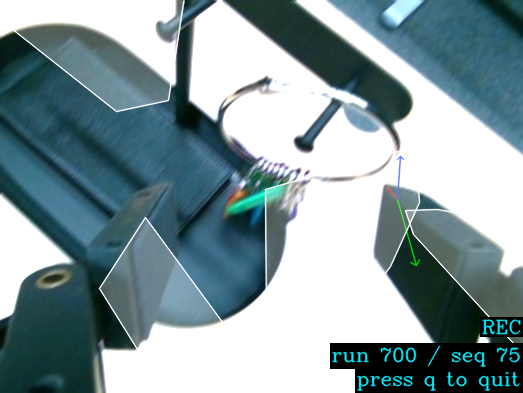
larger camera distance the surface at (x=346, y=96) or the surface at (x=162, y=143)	the surface at (x=162, y=143)
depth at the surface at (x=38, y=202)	28 centimetres
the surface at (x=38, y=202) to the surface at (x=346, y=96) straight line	26 centimetres
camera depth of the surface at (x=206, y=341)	28 centimetres
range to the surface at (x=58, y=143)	30 centimetres
